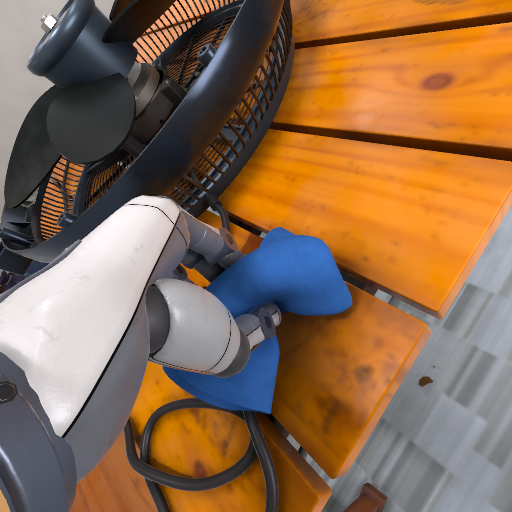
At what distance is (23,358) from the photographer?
0.063 metres

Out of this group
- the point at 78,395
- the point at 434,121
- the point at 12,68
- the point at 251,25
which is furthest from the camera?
the point at 12,68

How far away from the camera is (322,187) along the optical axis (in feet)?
0.739

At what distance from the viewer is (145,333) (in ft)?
0.280

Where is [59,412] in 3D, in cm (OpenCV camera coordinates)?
(-3.9, 3.1, 6.2)

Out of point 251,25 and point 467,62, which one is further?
point 251,25

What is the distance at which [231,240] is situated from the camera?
0.178m

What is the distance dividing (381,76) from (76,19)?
0.920 feet

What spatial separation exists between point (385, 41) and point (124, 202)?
24.3cm

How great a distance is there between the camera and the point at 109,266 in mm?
88

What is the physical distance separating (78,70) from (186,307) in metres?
0.333

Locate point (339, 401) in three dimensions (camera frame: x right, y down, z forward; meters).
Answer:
(0.044, 0.077, 0.162)

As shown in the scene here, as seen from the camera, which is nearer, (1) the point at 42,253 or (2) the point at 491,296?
(1) the point at 42,253

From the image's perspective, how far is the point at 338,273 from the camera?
0.157 meters

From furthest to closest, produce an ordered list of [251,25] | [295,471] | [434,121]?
[251,25]
[434,121]
[295,471]

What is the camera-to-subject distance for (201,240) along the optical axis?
0.157 metres

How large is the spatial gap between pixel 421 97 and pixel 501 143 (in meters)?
0.065

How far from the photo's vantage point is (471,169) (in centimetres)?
17.0

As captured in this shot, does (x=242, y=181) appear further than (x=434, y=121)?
Yes

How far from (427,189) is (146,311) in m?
0.169

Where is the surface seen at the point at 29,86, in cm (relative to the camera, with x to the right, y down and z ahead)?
(-176.0, -131.7, 238.7)

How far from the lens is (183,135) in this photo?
21.7cm

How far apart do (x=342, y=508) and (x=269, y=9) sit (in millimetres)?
965
